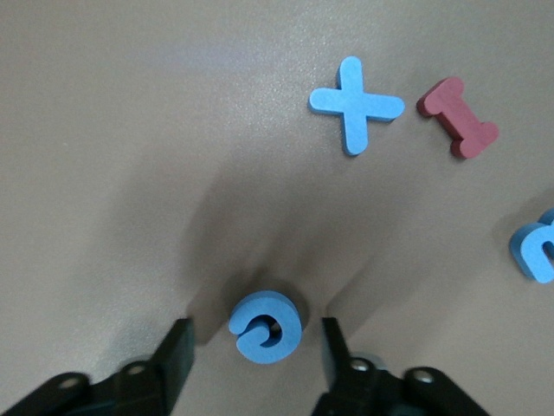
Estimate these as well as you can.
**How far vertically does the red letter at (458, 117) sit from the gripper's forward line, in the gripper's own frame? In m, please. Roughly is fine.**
0.10 meters up.

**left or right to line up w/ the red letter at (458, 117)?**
Right.

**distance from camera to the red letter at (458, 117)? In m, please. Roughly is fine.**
0.13 meters.

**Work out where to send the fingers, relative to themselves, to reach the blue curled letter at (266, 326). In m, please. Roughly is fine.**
0.00 meters right / 0.01 meters up / 0.01 meters back.

